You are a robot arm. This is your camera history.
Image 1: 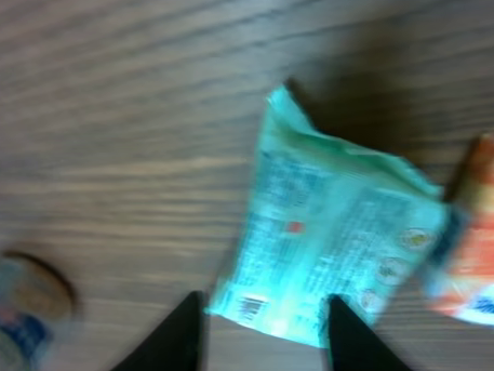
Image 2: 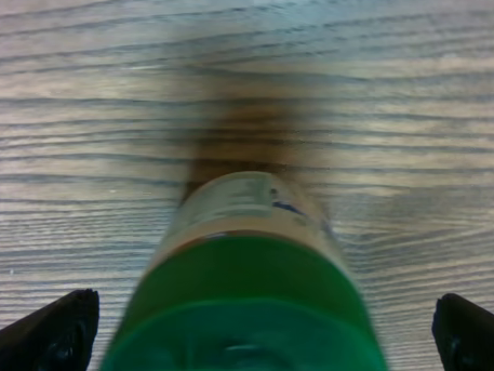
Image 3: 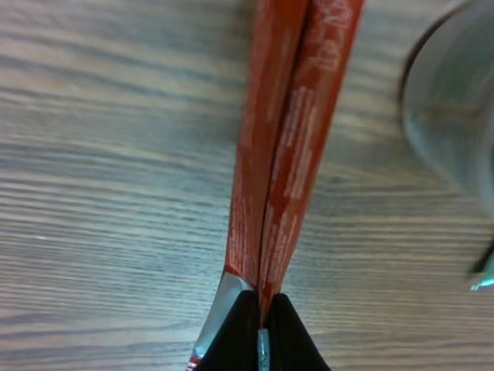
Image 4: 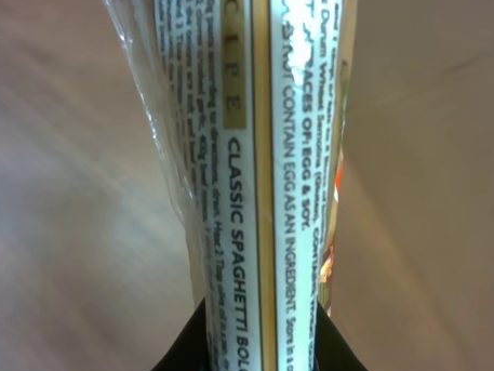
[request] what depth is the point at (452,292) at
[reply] 53.0 cm.
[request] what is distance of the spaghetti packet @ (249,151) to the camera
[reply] 5.3 cm.
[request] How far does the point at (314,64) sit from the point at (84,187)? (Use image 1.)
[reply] 13.1 cm.
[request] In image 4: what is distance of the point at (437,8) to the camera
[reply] 31.8 cm.
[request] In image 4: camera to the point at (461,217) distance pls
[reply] 43.6 cm.
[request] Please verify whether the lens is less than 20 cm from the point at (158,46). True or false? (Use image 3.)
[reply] True.
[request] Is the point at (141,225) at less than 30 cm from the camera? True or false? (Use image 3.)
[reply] True.
